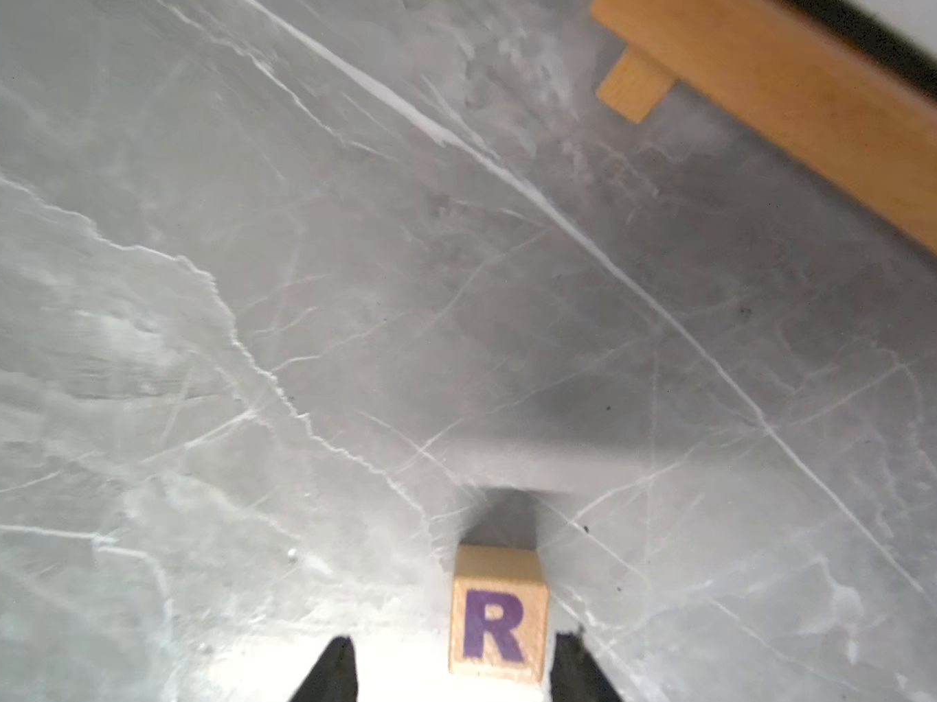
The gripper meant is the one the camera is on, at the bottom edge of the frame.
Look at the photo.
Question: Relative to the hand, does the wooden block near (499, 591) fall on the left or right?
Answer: Right

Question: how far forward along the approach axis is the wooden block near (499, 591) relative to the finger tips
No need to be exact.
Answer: Around 40mm

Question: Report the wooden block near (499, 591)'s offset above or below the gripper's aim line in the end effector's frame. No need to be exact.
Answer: 24mm down

